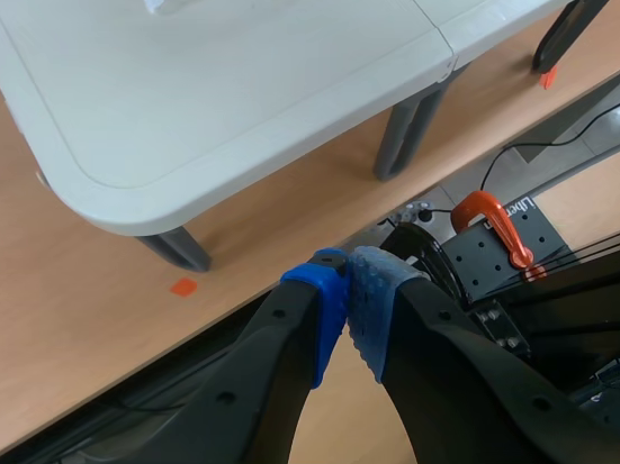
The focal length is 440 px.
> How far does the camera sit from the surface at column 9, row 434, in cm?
43.8 cm
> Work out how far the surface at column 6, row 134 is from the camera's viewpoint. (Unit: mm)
527 mm
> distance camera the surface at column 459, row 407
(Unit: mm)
79 mm
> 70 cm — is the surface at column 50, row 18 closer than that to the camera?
yes
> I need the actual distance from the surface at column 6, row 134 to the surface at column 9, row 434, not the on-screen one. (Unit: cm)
34.1 cm
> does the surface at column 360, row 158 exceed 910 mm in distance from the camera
no
